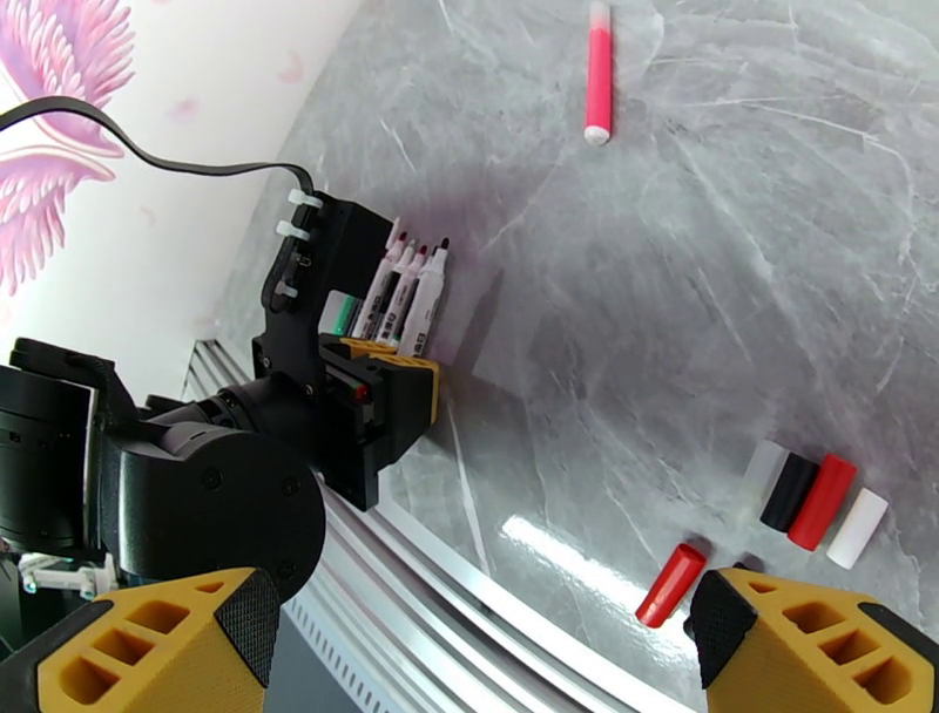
In the camera's view, which direction should the gripper travel to get farther from the caps, right or left? Answer: left
On which side should I place a label so it stays clear of the caps, left or right? Answer: left
